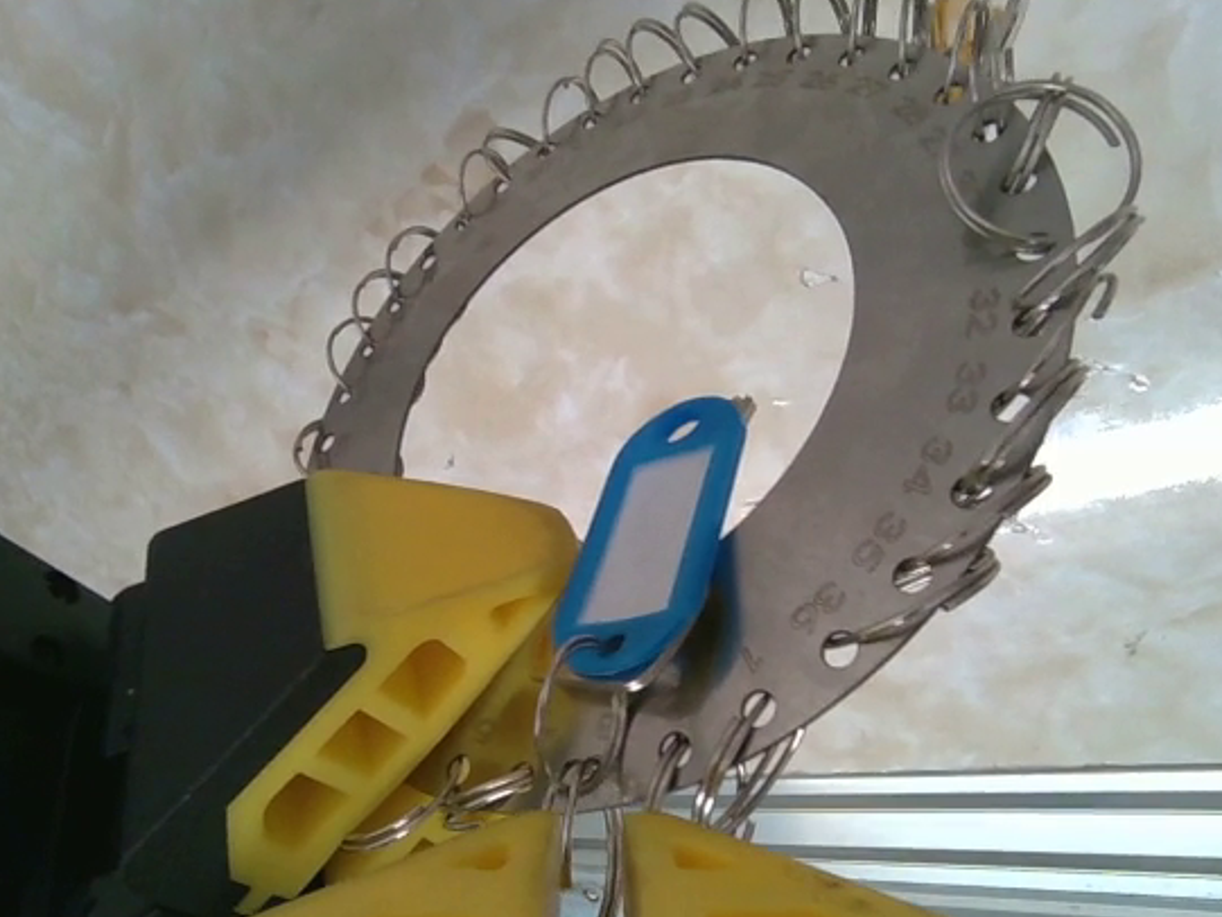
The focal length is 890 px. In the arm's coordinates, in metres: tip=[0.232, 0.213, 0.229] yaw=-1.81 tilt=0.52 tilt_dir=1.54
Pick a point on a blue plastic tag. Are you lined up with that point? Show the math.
Blue plastic tag: at (640, 581)
Going straight down, the gripper lands at: (664, 743)
Offset right in the picture ≈ -0.010 m
Offset up in the picture ≈ 0.012 m
Picture right, in the arm's axes = (cos(yaw), sin(yaw)) = (cos(-1.81), sin(-1.81)) = (-0.237, -0.972)
Picture up, in the arm's axes = (-sin(yaw), cos(yaw)) = (0.972, -0.237)
Move = offset right · picture right + offset up · picture up = -0.010 · (-0.237, -0.972) + 0.012 · (0.972, -0.237) = (0.014, 0.007) m
Goal = tip + move = (0.232, 0.213) + (0.014, 0.007) = (0.246, 0.220) m
Distance to move = √(0.014² + 0.007²) = 0.016 m
Lined up (within 0.02 m)? 0.016 < 0.02, so yes
